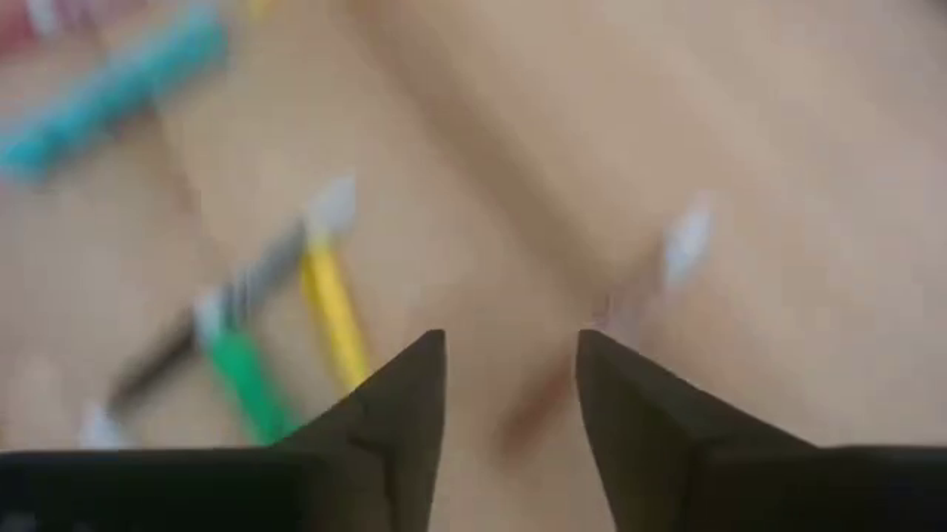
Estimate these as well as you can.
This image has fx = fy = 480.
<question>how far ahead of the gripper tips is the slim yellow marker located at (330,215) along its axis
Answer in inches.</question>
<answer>5.0</answer>
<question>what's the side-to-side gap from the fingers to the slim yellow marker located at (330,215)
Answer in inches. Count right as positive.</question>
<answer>-3.0</answer>
